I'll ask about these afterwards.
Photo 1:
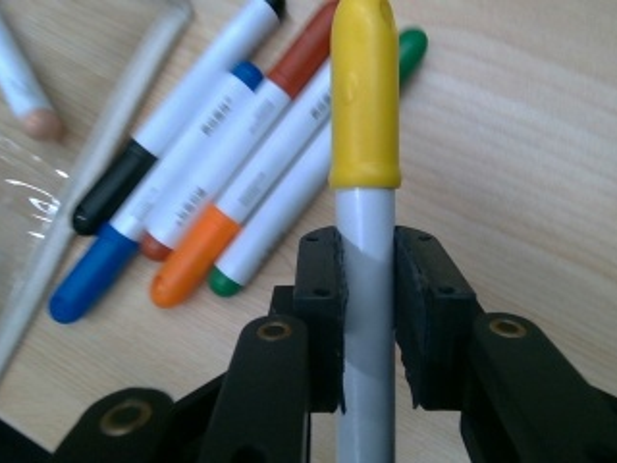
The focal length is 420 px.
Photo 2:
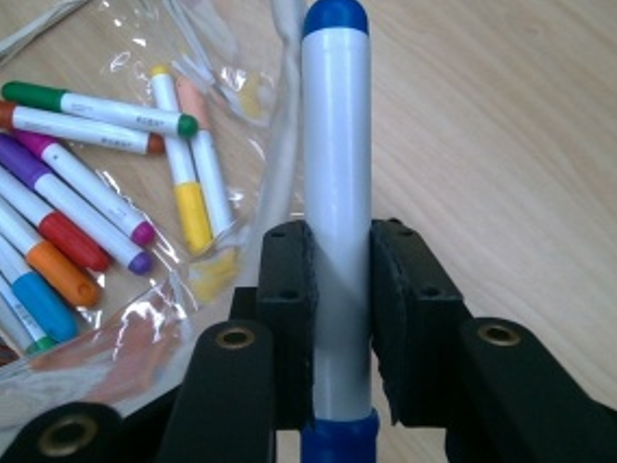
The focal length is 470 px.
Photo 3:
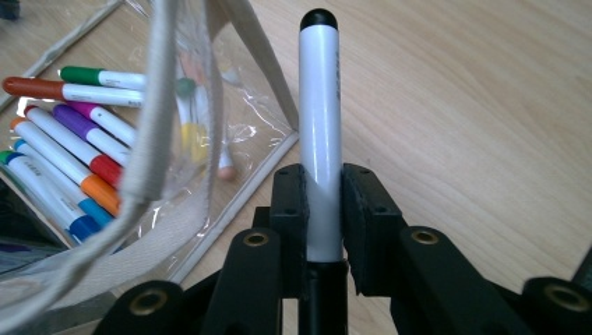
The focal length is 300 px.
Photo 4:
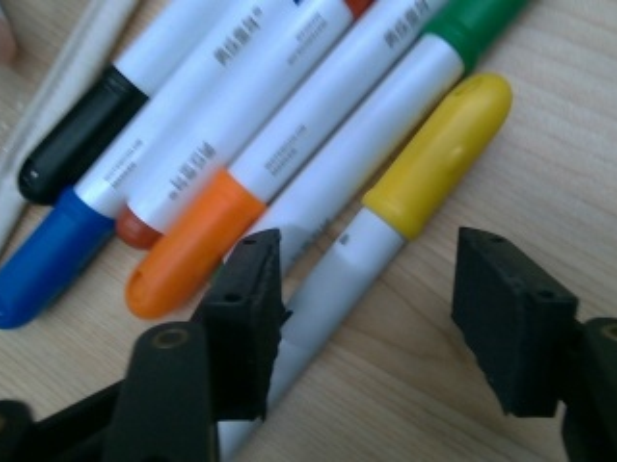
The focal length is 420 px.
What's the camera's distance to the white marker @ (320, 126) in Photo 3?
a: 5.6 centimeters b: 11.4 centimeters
b

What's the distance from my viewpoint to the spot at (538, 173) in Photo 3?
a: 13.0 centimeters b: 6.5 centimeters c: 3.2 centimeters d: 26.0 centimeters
d

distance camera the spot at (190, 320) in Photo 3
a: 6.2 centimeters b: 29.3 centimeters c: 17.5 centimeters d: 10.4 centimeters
a

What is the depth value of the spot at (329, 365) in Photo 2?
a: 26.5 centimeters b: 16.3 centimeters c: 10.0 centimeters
c

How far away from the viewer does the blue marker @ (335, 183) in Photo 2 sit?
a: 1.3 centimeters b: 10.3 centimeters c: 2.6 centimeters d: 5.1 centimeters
b

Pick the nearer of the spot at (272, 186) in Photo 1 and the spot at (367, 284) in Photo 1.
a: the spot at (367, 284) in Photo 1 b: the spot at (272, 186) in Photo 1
a

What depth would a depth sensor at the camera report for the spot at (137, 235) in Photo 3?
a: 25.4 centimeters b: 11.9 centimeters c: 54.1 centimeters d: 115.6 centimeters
a

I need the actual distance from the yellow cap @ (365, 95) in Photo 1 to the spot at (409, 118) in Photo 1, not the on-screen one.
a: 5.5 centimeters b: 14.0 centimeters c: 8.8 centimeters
c

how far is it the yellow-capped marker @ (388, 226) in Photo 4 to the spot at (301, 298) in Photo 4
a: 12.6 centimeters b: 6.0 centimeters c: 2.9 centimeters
c

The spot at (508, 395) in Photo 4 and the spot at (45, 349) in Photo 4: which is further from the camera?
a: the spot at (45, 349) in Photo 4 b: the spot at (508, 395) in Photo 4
a

